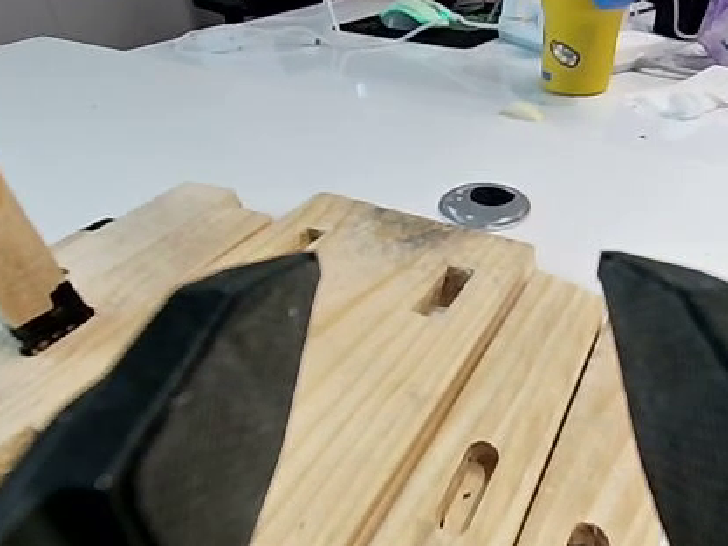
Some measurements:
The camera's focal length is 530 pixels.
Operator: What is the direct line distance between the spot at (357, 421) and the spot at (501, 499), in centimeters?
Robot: 5.2 centimeters.
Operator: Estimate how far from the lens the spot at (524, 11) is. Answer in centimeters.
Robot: 65.0 centimeters.
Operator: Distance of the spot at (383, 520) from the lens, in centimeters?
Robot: 14.9 centimeters.
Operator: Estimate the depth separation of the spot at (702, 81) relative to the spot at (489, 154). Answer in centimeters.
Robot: 6.3 centimeters.
